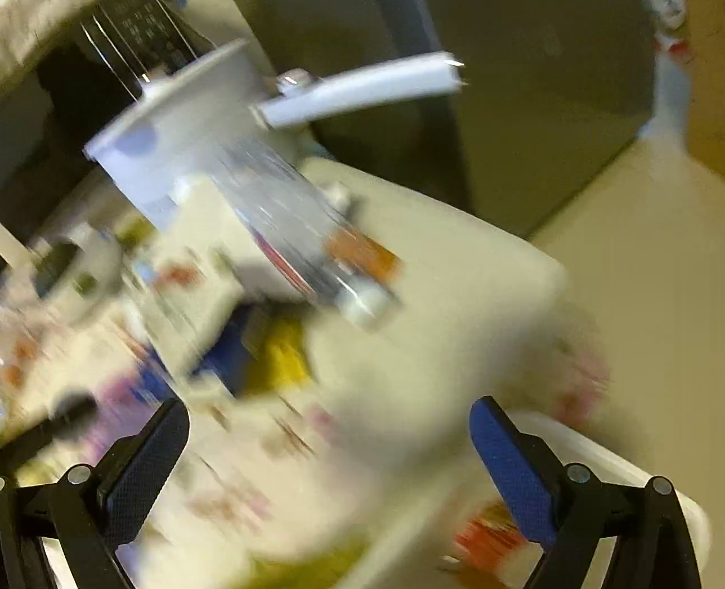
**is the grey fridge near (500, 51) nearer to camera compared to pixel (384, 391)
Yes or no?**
No

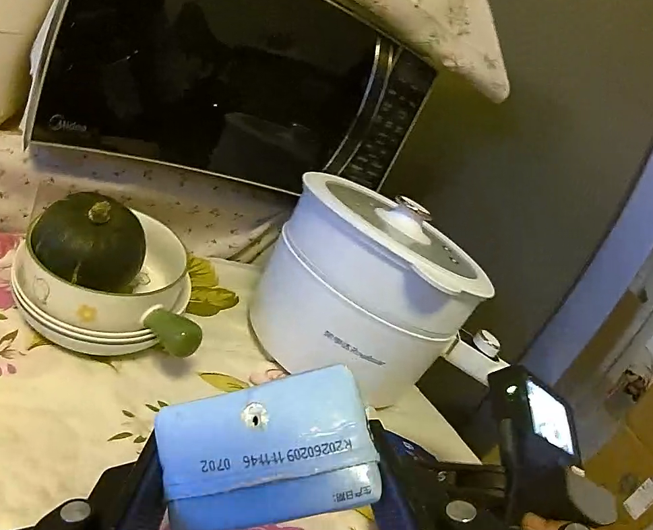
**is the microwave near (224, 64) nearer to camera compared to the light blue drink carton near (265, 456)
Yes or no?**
No

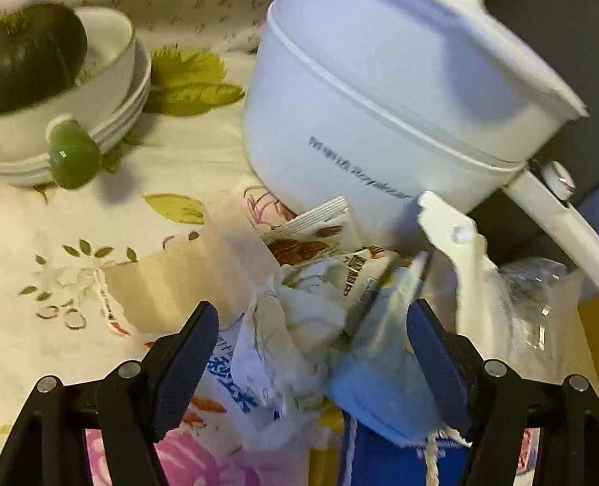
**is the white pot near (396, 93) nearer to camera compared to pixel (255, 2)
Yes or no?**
Yes

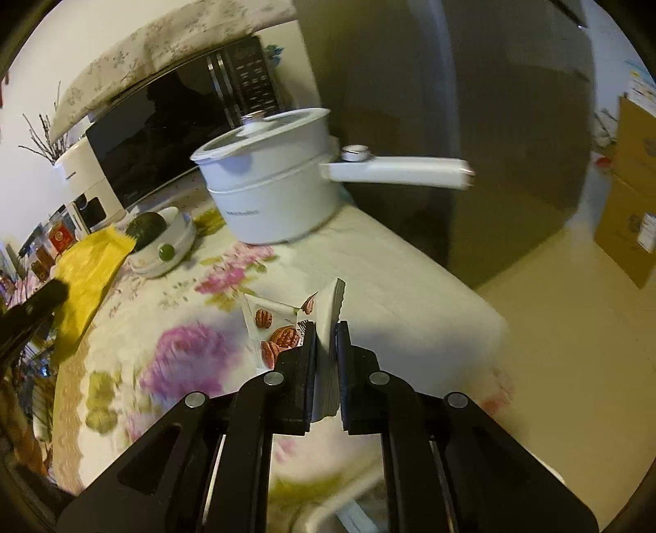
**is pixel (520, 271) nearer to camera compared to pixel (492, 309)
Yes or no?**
No

